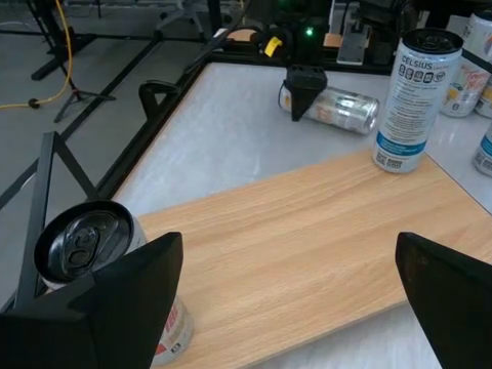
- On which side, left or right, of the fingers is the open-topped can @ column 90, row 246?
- left
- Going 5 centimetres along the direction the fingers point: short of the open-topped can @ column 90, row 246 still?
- yes
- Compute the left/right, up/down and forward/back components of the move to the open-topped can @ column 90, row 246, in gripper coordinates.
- 10.2 centimetres left, 3.7 centimetres down, 6.4 centimetres forward
